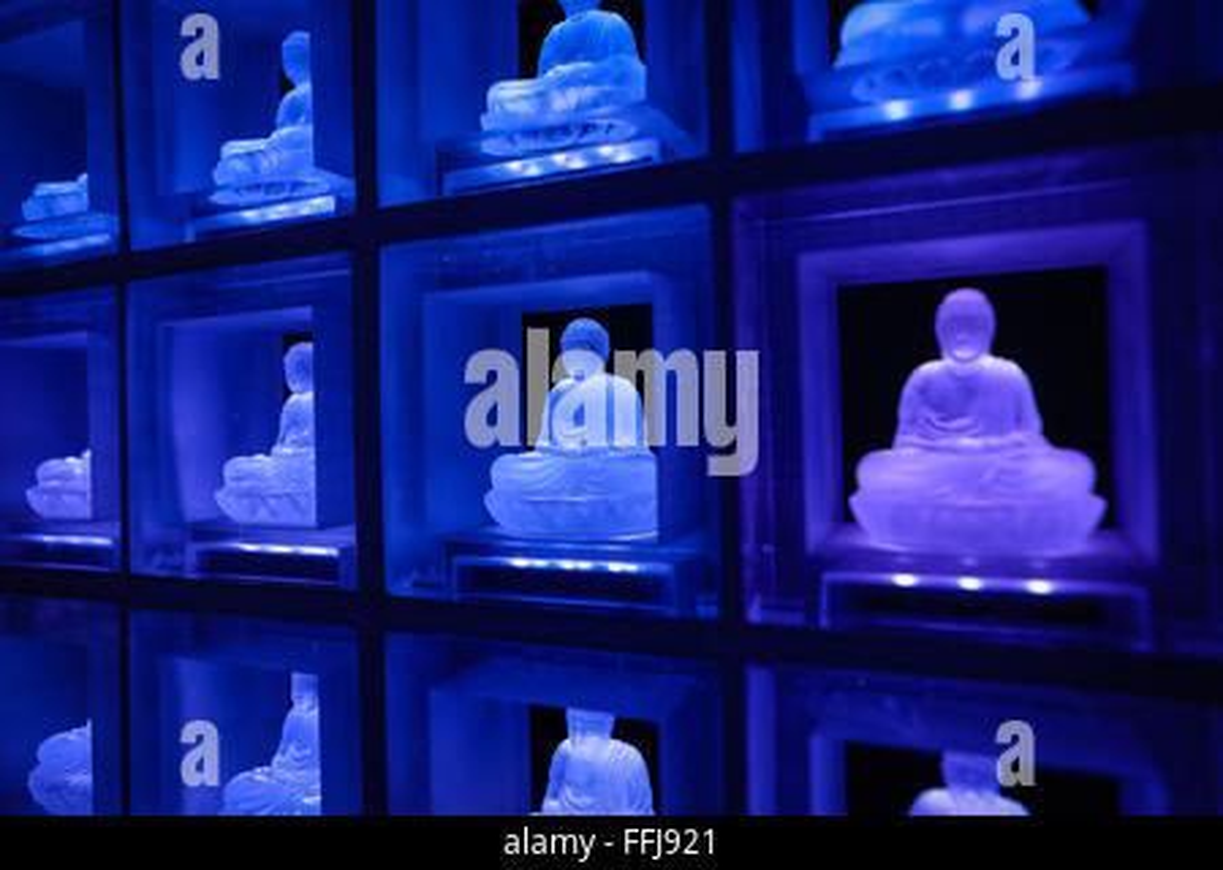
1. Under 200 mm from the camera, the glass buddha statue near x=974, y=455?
No
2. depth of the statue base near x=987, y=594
401 mm
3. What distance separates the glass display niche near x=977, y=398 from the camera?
454 mm
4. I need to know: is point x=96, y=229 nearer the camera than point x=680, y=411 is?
No
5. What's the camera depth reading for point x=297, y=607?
495 mm
